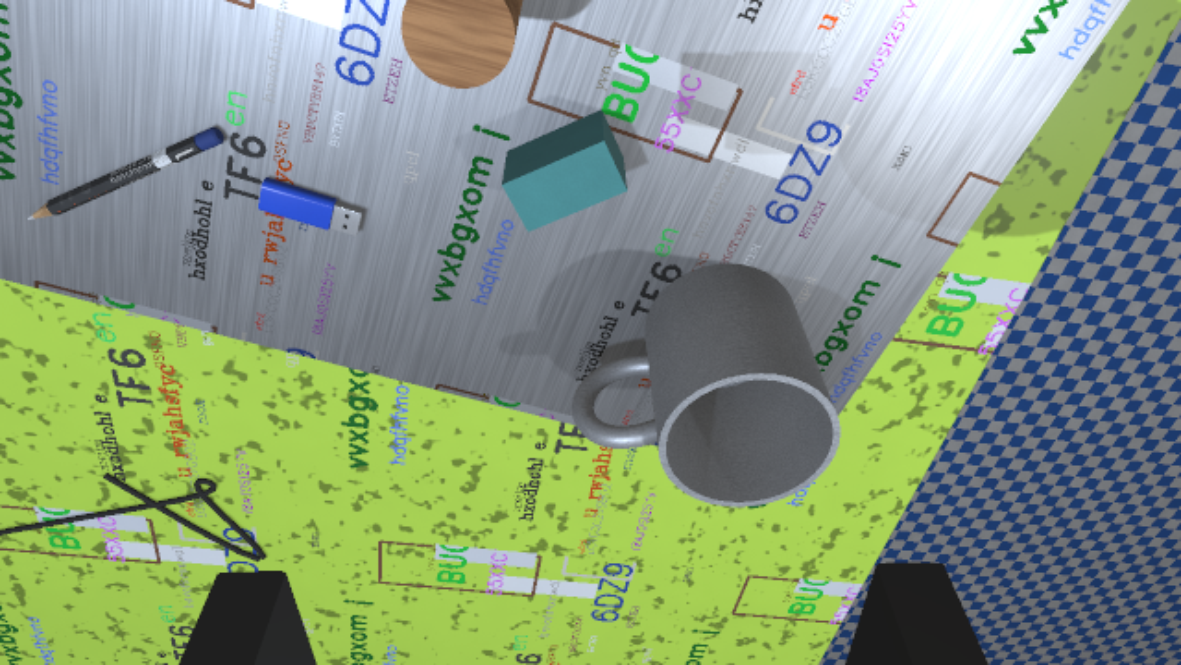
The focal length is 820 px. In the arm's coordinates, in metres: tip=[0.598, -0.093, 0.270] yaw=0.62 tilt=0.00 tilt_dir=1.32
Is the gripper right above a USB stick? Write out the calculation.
USB stick: pixel (309, 207)
Going straight down, the gripper lands at: (577, 52)
Gap right in the image ≈ -0.116 m
Gap up in the image ≈ -0.063 m
Image right, in the arm's axes = (cos(yaw), sin(yaw)) = (cos(0.62), sin(0.62)) = (0.814, 0.581)
Image up, in the arm's axes = (-sin(yaw), cos(yaw)) = (-0.581, 0.814)
Move = gap right × image right + gap up × image up = -0.116 × (0.814, 0.581) + (-0.063) × (-0.581, 0.814) = (-0.058, -0.119) m
Goal = tip + move = (0.598, -0.093) + (-0.058, -0.119) = (0.540, -0.212) m
Length of the move = √((-0.058)² + (-0.119)²) = 0.132 m
Lined up (within 0.02 m)? 0.132 ≥ 0.02, so no
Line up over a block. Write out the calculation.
Block: pixel (565, 170)
Going straight down, the gripper lands at: (577, 52)
Gap right in the image ≈ -0.005 m
Gap up in the image ≈ -0.036 m
Image right, in the arm's axes = (cos(yaw), sin(yaw)) = (cos(0.62), sin(0.62)) = (0.814, 0.581)
Image up, in the arm's axes = (-sin(yaw), cos(yaw)) = (-0.581, 0.814)
Move = gap right × image right + gap up × image up = -0.005 × (0.814, 0.581) + (-0.036) × (-0.581, 0.814) = (0.017, -0.032) m
Goal = tip + move = (0.598, -0.093) + (0.017, -0.032) = (0.615, -0.125) m
Length of the move = √(0.017² + (-0.032)²) = 0.036 m
Already lined up (within 0.02 m)? 0.036 ≥ 0.02, so no
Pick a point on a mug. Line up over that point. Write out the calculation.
Mug: pixel (735, 420)
Going straight down, the gripper lands at: (577, 52)
Gap right in the image ≈ 0.075 m
Gap up in the image ≈ -0.169 m
Image right, in the arm's axes = (cos(yaw), sin(yaw)) = (cos(0.62), sin(0.62)) = (0.814, 0.581)
Image up, in the arm's axes = (-sin(yaw), cos(yaw)) = (-0.581, 0.814)
Move = gap right × image right + gap up × image up = 0.075 × (0.814, 0.581) + (-0.169) × (-0.581, 0.814) = (0.159, -0.094) m
Goal = tip + move = (0.598, -0.093) + (0.159, -0.094) = (0.757, -0.187) m
Length of the move = √(0.159² + (-0.094)²) = 0.185 m
Already lined up (within 0.02 m)? 0.185 ≥ 0.02, so no
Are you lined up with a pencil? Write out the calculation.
Pencil: pixel (131, 172)
Going straight down, the gripper lands at: (577, 52)
Gap right in the image ≈ -0.187 m
Gap up in the image ≈ -0.046 m
Image right, in the arm's axes = (cos(yaw), sin(yaw)) = (cos(0.62), sin(0.62)) = (0.814, 0.581)
Image up, in the arm's axes = (-sin(yaw), cos(yaw)) = (-0.581, 0.814)
Move = gap right × image right + gap up × image up = -0.187 × (0.814, 0.581) + (-0.046) × (-0.581, 0.814) = (-0.125, -0.146) m
Goal = tip + move = (0.598, -0.093) + (-0.125, -0.146) = (0.473, -0.239) m
Length of the move = √((-0.125)² + (-0.146)²) = 0.192 m
Lined up (within 0.02 m)? 0.192 ≥ 0.02, so no
